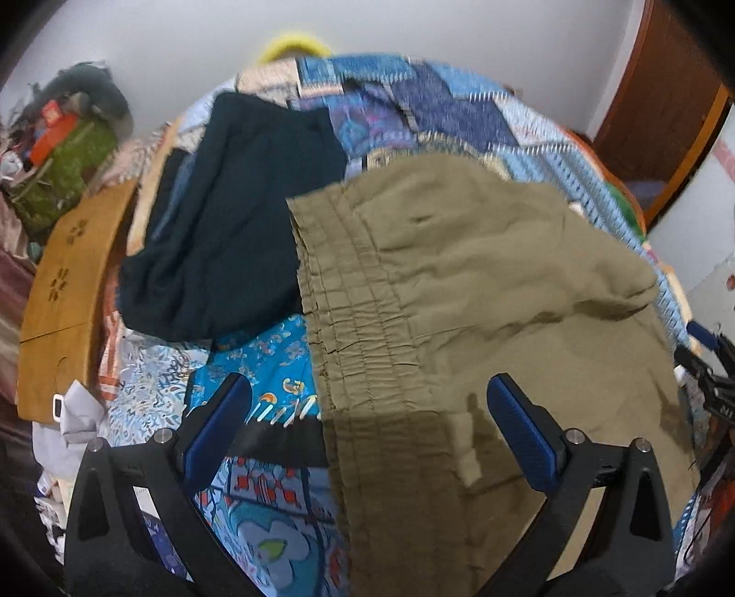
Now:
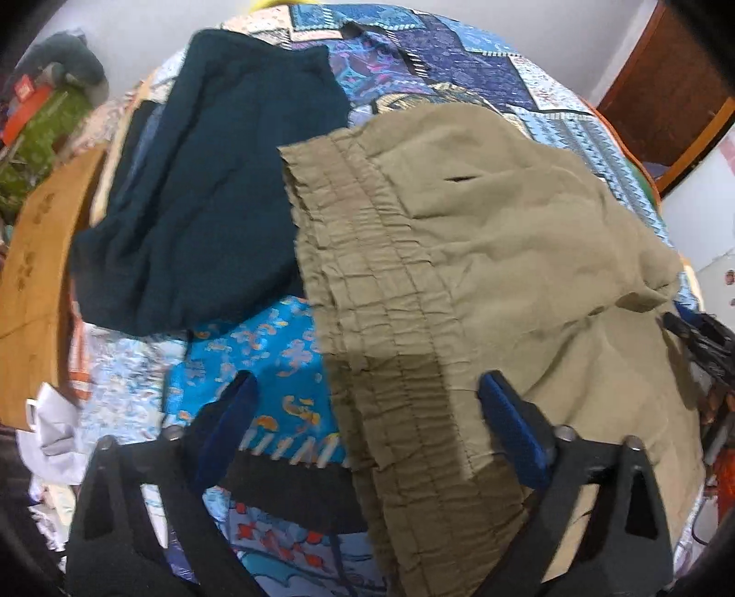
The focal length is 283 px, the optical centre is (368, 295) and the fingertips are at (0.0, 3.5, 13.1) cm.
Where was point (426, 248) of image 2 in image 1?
[386, 271]
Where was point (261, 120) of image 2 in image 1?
[274, 171]
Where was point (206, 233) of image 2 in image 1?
[231, 264]
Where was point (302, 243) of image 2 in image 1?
[302, 271]
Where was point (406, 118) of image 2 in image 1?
[383, 173]
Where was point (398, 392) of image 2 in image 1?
[358, 366]
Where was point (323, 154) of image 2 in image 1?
[318, 205]
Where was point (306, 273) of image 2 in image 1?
[303, 292]
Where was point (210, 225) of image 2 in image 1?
[234, 257]
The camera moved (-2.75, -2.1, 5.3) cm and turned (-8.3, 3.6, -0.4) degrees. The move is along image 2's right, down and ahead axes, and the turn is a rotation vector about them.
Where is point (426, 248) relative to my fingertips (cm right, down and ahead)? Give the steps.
Match in image 1: (386, 271)
Lens distortion: small
With the camera's turn undone = (386, 271) rotated by (8.3, -3.6, 0.4) degrees = (369, 229)
Shift in x = 369 - 426 = -57 px
Pixels from centre = 369 - 368 = 1 px
Depth = (focal length * move right - pixels from centre * move ahead) / shift = (283 * (-2.75) - 1 * 5.3) / (-57) = (-778.25 - 5.3) / (-57) = -783.55 / (-57) = 13.7 cm
Right of the camera = (x - centre x) * depth / focal length = (426 - 368) * 13.7 / 283 = 2.8 cm
Down from the camera = (y - centre y) * depth / focal length = (248 - 295) * 13.7 / 283 = -2.3 cm
From the fingertips = (right, down, depth) - fingertips = (2.8, -2.3, 13.7) - (0.0, 3.5, 13.1) = (2.8, -5.8, 0.6) cm
Would the fingertips close on that exact spot? no
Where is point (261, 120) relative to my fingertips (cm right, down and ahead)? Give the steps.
Match in image 1: (274, 171)
Lens distortion: too large to triangulate
Depth by eye: about 21.6 cm
Right of the camera: about -10.2 cm
Down from the camera: about -16.7 cm
From the fingertips = (right, down, depth) - fingertips = (-10.2, -16.7, 21.6) - (0.0, 3.5, 13.1) = (-10.2, -20.2, 8.5) cm
Would the fingertips close on that exact spot? no
